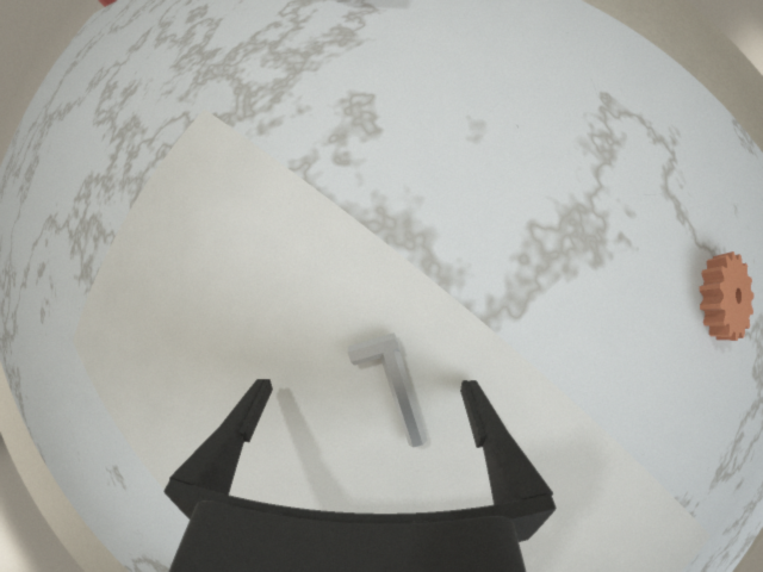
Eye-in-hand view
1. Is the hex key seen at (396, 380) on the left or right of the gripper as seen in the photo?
right
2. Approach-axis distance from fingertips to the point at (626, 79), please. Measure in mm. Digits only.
78
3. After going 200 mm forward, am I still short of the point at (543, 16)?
No.
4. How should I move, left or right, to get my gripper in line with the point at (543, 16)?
right
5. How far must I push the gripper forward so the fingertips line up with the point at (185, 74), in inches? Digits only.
4.7
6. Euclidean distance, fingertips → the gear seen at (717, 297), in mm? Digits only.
206
